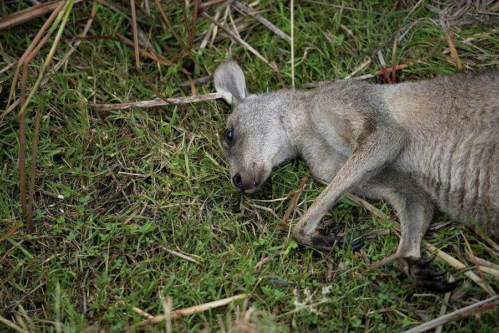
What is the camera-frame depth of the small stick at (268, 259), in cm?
433.6
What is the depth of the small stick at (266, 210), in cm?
479.3
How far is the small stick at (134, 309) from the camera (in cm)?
400.0
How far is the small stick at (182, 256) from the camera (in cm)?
437.5
